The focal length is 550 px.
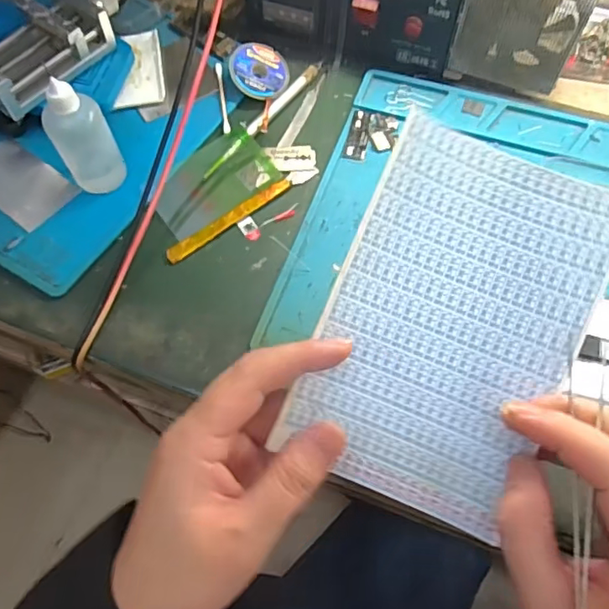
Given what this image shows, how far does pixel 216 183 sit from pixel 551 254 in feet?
0.75

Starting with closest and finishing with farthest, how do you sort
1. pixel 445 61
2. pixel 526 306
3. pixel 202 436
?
1. pixel 202 436
2. pixel 526 306
3. pixel 445 61

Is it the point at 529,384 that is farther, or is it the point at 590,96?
the point at 590,96

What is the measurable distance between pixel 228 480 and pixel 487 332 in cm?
13.5

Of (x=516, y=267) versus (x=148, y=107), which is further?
(x=148, y=107)

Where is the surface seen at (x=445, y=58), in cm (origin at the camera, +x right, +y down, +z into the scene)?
(10.5, -18.3, 40.4)

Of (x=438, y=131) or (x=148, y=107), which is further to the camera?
(x=148, y=107)

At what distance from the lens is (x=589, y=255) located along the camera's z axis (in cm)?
24.7

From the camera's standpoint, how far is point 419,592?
422mm

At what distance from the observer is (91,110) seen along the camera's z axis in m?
0.34

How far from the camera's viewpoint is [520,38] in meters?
0.39

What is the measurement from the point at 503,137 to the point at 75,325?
0.32 meters

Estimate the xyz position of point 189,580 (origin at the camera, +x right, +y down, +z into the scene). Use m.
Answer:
(-0.046, 0.113, 0.231)

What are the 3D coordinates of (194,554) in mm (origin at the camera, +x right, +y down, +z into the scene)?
(-44, 102, 230)

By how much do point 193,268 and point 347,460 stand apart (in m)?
0.17

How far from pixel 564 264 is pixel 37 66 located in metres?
0.36

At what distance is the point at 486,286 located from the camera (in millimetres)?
257

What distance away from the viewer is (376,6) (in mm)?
382

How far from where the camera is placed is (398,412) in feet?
0.86

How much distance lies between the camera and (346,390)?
260 millimetres

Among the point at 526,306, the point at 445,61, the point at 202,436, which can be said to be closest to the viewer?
the point at 202,436

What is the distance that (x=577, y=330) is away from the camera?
0.24 m

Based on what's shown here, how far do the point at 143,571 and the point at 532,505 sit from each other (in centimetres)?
16.3
